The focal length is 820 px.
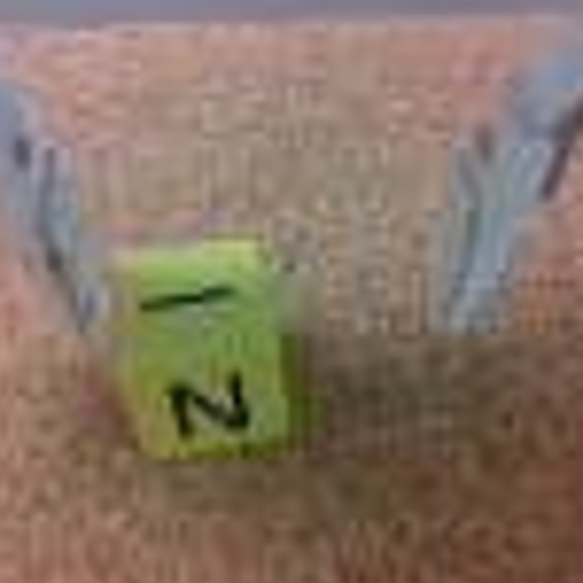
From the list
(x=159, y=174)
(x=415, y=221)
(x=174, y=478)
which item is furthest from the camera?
(x=159, y=174)

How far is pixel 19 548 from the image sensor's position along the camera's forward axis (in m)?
0.181

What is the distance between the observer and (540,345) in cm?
20.9

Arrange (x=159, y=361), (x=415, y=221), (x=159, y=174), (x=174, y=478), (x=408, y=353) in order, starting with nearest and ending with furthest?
1. (x=159, y=361)
2. (x=174, y=478)
3. (x=408, y=353)
4. (x=415, y=221)
5. (x=159, y=174)

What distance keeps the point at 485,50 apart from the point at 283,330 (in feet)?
0.490

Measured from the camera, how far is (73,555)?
7.03 inches

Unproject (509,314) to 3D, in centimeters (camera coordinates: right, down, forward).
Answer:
(5.7, 0.6, 21.6)

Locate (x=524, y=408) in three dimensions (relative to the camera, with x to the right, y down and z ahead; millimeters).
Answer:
(56, 28, 197)

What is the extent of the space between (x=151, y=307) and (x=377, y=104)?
0.463 ft

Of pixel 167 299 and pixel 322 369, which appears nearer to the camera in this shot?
pixel 167 299

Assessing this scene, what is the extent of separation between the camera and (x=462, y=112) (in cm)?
27.8

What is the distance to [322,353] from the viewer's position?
212 millimetres

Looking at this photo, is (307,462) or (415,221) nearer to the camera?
(307,462)

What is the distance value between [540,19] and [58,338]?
0.216 m

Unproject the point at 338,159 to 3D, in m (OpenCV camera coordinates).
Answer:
(0.015, -0.043, 0.265)

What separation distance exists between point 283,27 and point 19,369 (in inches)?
7.06

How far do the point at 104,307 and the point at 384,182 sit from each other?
0.309 feet

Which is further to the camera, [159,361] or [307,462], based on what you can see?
[307,462]

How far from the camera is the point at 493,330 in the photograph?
213mm

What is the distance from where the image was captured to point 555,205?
244 millimetres

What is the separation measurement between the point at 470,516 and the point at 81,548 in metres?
0.085

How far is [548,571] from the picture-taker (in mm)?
170

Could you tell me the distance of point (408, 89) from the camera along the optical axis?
0.290 metres
